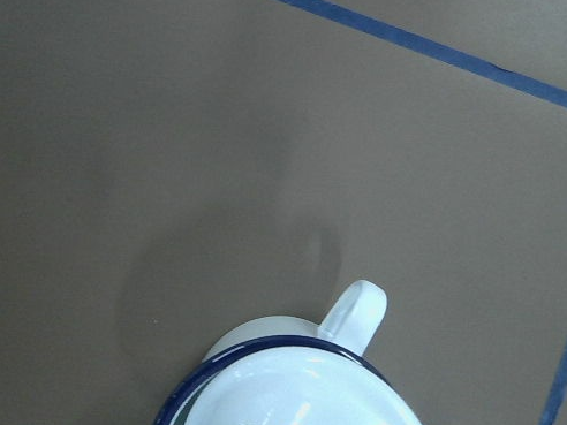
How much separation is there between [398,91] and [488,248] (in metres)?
0.108

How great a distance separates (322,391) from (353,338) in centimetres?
4.2

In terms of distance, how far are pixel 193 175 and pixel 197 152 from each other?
14 millimetres

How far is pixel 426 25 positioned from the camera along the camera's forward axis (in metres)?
0.321

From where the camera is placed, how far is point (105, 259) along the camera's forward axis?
0.309 meters

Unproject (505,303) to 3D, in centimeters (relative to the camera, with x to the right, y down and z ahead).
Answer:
(13.2, 5.4, 31.7)

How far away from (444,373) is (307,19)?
0.225m

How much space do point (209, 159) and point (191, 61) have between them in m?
0.059

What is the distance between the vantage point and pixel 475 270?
1.039ft

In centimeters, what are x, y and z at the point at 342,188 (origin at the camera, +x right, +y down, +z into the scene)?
(3.5, -1.4, 31.6)

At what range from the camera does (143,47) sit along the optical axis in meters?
0.315

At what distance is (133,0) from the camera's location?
1.036 feet

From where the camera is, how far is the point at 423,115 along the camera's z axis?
31.9 centimetres

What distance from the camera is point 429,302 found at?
1.034ft

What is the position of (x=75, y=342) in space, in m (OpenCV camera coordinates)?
(-0.118, 0.074, 0.307)

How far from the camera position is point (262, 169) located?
31.5 centimetres

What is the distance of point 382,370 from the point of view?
313 mm

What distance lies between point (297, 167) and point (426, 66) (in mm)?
100
